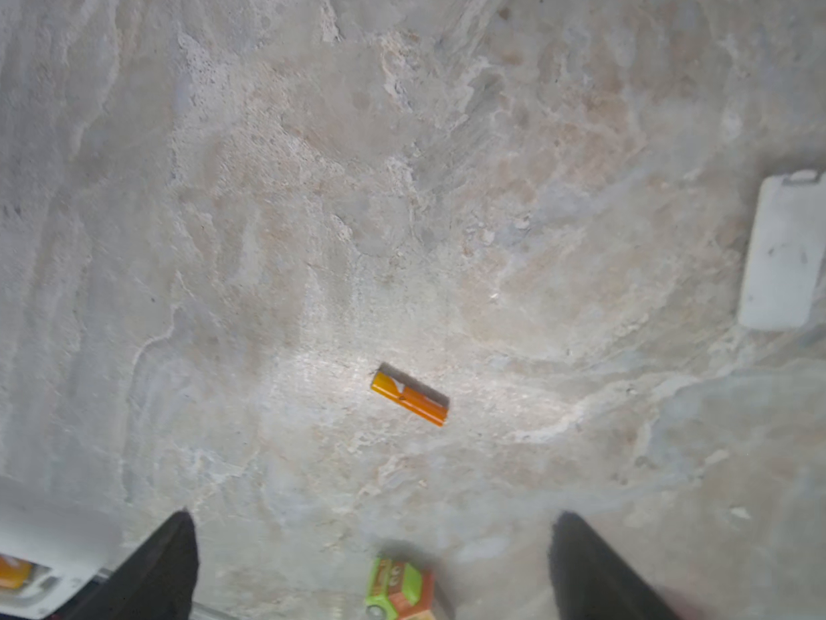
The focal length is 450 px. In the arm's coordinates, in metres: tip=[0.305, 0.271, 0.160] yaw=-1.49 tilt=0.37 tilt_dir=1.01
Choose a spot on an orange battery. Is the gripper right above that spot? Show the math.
Orange battery: at (388, 387)
Where the gripper would land: (453, 312)
Gap right in the image ≈ -0.032 m
Gap up in the image ≈ -0.040 m
Image right, in the arm's axes = (cos(yaw), sin(yaw)) = (cos(-1.49), sin(-1.49)) = (0.081, -0.997)
Image up, in the arm's axes = (-sin(yaw), cos(yaw)) = (0.997, 0.081)
Move = gap right · image right + gap up · image up = -0.032 · (0.081, -0.997) + (-0.040) · (0.997, 0.081) = (-0.042, 0.029) m
Goal = tip + move = (0.305, 0.271) + (-0.042, 0.029) = (0.263, 0.300) m
Distance to move = √((-0.042)² + 0.029²) = 0.051 m
Lined up (within 0.02 m)? 0.051 ≥ 0.02, so no
